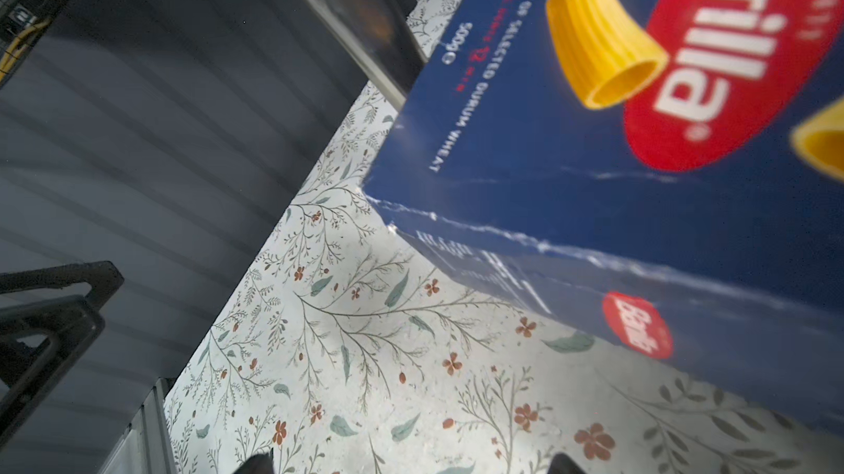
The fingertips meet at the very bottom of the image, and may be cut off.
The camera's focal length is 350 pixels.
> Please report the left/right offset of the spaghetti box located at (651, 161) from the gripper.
55 millimeters to the right
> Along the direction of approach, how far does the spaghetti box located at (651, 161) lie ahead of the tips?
17 millimeters
